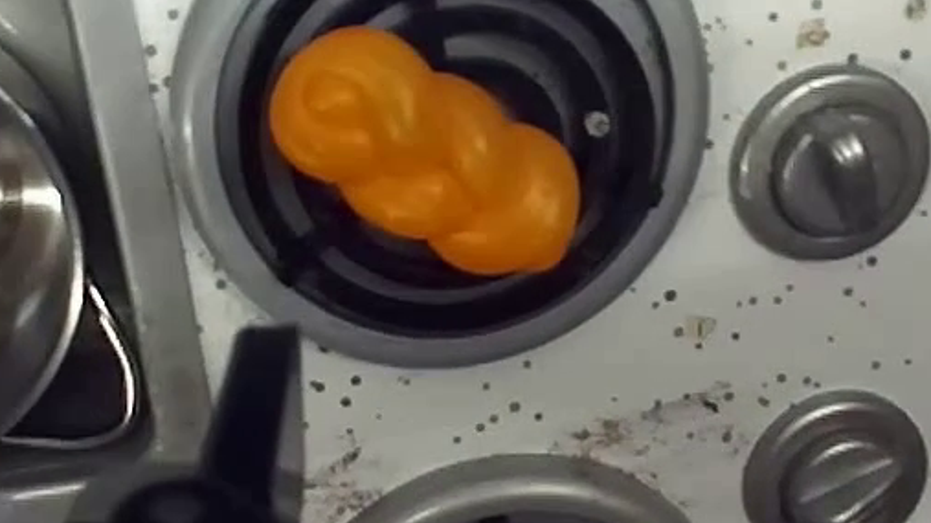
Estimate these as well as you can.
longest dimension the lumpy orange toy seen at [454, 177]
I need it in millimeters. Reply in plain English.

The longest measurement of the lumpy orange toy seen at [454, 177] is around 79 millimeters.

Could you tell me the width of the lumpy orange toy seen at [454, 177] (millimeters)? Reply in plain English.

For the lumpy orange toy seen at [454, 177], the width is 40 millimeters.

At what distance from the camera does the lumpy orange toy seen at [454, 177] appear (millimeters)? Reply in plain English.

The z-distance from the camera to the lumpy orange toy seen at [454, 177] is 313 millimeters.

